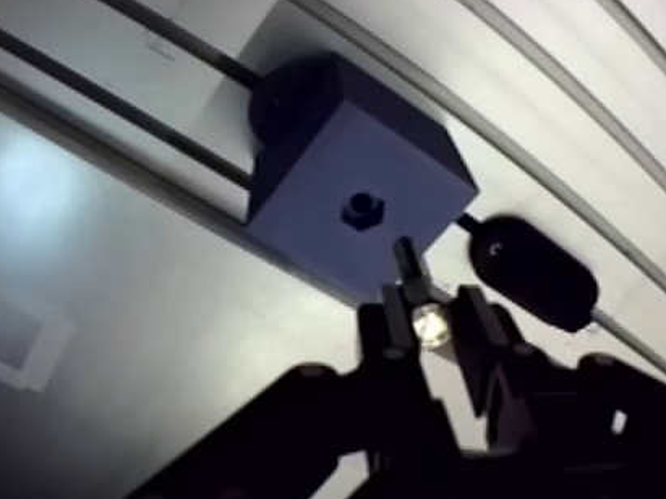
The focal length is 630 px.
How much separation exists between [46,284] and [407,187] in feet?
0.76

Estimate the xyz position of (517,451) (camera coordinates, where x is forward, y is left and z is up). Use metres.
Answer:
(0.107, -0.034, -0.037)

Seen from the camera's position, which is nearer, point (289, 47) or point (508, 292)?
point (289, 47)

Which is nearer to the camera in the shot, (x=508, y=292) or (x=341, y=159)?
(x=341, y=159)

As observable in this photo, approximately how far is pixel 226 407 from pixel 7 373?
6.35 inches

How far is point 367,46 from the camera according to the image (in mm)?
308

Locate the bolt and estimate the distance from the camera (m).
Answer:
(415, 287), 0.177 m

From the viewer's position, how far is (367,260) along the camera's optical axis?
285 mm

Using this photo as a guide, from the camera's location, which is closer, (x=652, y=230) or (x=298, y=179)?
(x=298, y=179)

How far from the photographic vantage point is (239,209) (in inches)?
13.69

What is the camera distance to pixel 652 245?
376mm

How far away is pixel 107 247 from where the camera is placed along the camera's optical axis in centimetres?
34.2

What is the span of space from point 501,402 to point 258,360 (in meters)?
0.28

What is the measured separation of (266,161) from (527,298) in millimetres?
180

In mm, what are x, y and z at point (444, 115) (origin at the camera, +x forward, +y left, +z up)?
(322, -59, 71)

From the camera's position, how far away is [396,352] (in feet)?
0.45

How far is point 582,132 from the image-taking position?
32.9 cm

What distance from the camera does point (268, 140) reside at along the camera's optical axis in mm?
310

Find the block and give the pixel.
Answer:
[358, 166]
